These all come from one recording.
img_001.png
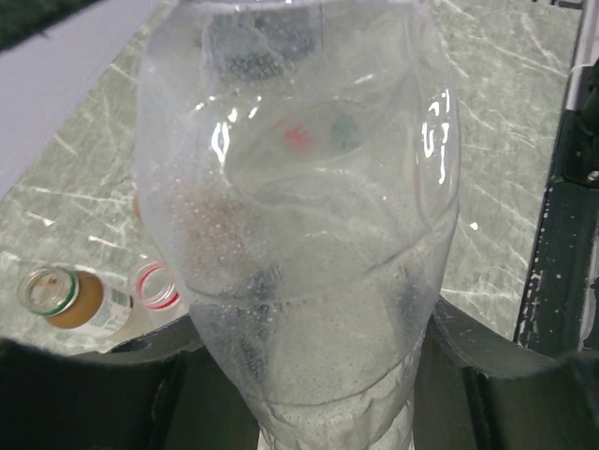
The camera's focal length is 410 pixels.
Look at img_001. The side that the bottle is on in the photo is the left.
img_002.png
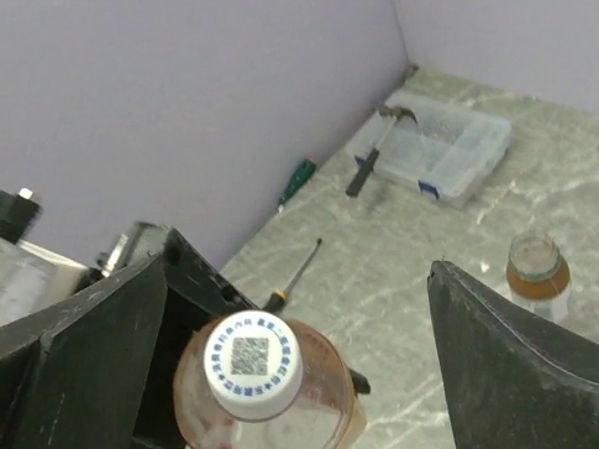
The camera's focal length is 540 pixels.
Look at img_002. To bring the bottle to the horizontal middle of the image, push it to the left.
